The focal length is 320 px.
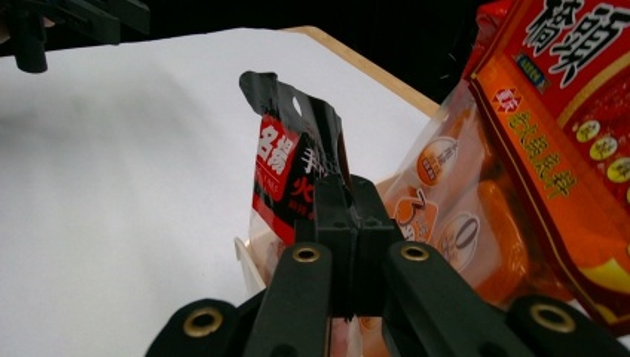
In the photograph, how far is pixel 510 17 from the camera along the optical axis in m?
0.198

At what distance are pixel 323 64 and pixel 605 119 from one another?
1.606 feet

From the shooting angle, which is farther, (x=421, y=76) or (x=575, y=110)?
(x=421, y=76)

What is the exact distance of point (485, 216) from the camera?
5.98 inches

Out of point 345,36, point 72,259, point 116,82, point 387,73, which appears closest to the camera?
point 72,259

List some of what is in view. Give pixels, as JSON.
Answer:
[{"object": "black-and-red snack packet", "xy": [293, 174]}]

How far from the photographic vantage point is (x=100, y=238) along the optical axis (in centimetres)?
27.9

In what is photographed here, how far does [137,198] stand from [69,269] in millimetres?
83

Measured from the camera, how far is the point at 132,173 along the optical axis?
1.109ft

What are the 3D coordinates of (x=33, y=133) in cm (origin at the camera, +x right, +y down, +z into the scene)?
(-32.2, -5.2, 36.8)

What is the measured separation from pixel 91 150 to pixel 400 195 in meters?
0.336

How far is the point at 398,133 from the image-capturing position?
0.438 meters

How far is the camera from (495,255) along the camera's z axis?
0.137 m

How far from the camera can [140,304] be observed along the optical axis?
0.796ft

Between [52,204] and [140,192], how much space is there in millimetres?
75

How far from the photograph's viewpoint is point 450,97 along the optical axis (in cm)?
23.4

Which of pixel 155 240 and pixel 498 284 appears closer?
pixel 498 284

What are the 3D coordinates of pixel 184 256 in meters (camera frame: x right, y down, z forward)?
(-0.110, 0.067, 0.274)
